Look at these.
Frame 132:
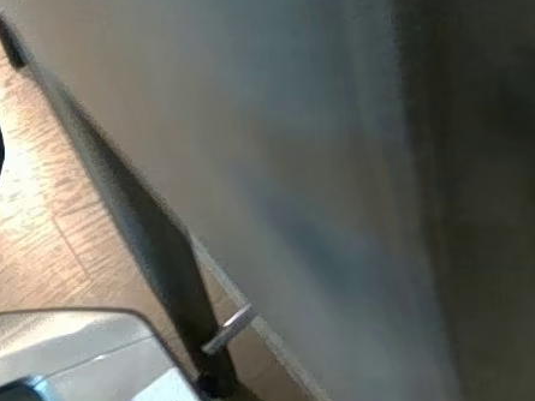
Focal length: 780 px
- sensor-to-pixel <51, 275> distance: 0.97 meters
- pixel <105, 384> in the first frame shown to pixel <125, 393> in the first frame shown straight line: 0.02 meters
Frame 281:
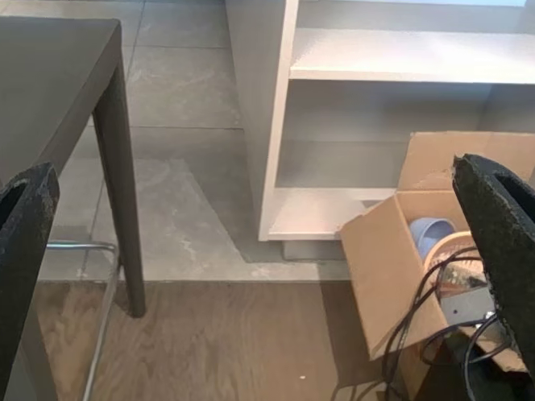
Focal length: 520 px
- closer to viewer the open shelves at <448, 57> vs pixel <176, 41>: the open shelves at <448, 57>
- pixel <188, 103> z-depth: 1.57 meters
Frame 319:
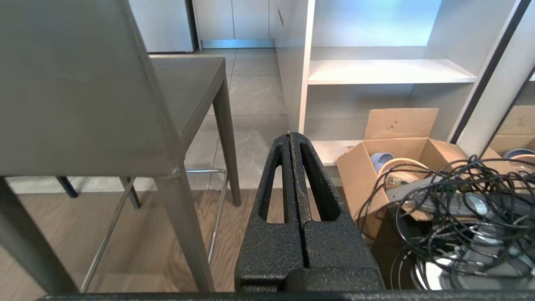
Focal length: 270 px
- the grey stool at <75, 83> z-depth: 0.30 meters
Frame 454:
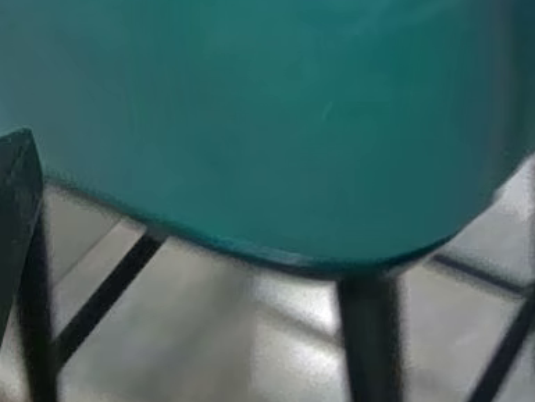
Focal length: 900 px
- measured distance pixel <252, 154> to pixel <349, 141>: 0.04 meters
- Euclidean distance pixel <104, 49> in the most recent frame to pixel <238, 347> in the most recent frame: 0.73 meters
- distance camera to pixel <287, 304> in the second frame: 1.01 meters
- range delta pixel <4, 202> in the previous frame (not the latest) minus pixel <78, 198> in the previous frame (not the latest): -0.58 meters
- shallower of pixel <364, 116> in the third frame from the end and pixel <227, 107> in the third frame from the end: pixel <364, 116> in the third frame from the end
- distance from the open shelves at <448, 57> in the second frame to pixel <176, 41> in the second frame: 1.30 meters
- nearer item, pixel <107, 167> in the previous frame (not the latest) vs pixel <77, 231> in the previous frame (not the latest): pixel <107, 167> in the previous frame (not the latest)
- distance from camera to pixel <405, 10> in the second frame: 1.02 meters
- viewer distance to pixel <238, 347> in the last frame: 1.01 meters
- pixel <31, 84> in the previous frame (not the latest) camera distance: 0.30 meters
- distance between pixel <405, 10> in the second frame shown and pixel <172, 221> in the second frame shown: 0.65 meters
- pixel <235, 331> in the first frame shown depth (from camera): 0.79 meters
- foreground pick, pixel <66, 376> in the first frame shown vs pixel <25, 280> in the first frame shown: pixel <66, 376> in the first frame shown
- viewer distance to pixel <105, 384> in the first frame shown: 0.60 meters
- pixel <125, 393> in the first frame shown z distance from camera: 0.59 meters
